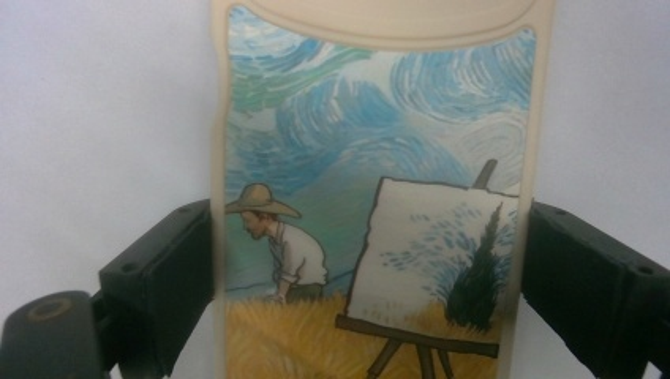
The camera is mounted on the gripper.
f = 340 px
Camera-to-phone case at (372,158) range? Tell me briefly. Maybe 72 millimetres.
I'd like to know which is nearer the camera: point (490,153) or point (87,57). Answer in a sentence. Point (490,153) is in front.
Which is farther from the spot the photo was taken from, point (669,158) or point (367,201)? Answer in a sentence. Point (669,158), it's more distant.
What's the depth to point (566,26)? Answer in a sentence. The camera is 93 millimetres from point (566,26).
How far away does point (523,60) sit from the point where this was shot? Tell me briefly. Estimated at 72 millimetres.
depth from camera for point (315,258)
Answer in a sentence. It's 74 millimetres away.
